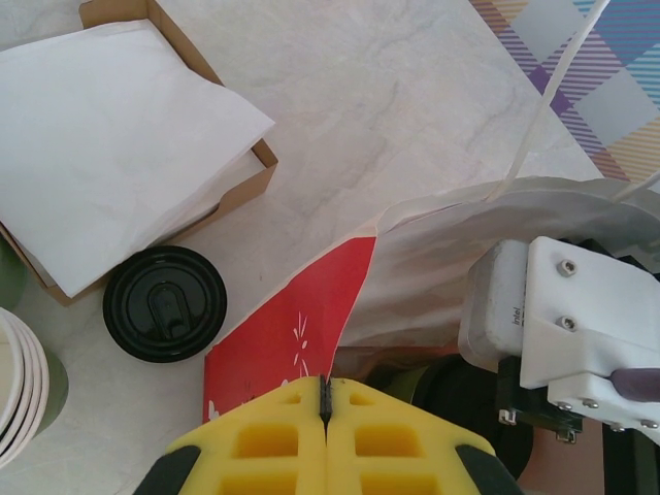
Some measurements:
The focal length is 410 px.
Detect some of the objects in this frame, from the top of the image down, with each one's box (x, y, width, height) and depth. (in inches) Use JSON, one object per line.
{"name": "white paper sheet", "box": [0, 21, 273, 275], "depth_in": 13.1}
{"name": "black plastic cup lid", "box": [103, 246, 124, 117], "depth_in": 12.8}
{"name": "stacked paper cup", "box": [0, 308, 68, 160], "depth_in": 7.6}

